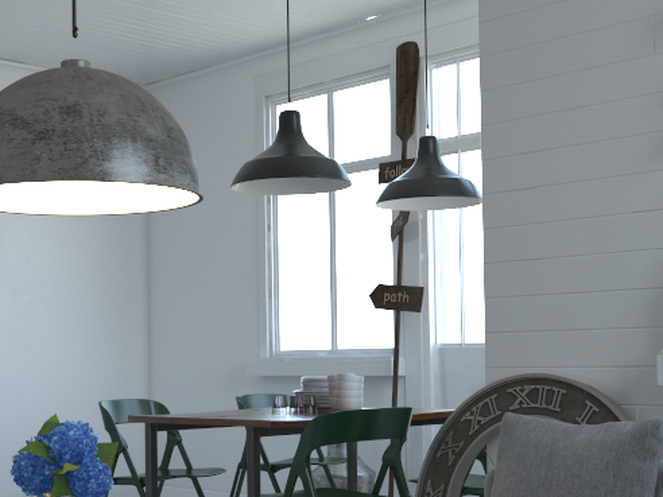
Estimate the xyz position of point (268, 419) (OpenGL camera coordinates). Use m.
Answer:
(-0.29, -0.81, -5.61)

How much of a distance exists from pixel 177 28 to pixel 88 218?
2.02 m

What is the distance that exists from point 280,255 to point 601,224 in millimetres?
4850

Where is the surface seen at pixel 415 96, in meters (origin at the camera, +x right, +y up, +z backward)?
(0.57, 1.05, -8.50)

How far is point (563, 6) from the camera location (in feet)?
16.5

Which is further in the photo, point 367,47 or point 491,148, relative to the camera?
point 367,47

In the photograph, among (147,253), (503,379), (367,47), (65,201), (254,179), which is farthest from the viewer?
(147,253)

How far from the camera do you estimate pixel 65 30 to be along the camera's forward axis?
881 centimetres

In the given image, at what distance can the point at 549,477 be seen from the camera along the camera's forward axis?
418 cm

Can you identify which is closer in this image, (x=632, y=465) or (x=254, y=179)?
(x=632, y=465)

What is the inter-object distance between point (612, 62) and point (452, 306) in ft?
11.9

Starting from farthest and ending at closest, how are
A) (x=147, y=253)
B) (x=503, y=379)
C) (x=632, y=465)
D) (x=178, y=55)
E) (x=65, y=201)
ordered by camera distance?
1. (x=147, y=253)
2. (x=178, y=55)
3. (x=503, y=379)
4. (x=632, y=465)
5. (x=65, y=201)

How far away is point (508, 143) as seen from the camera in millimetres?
5168

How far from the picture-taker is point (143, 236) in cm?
1051

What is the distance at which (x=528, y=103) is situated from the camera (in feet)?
16.8

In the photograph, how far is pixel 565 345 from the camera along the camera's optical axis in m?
4.92

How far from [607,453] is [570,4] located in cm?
190

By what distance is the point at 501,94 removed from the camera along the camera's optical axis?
205 inches

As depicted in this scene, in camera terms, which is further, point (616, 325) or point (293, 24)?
point (293, 24)

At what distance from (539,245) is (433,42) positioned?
372 cm

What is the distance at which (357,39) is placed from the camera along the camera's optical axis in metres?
8.97

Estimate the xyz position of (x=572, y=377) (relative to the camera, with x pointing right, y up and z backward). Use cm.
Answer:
(96, -52, -489)

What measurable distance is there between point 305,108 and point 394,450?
4.38m
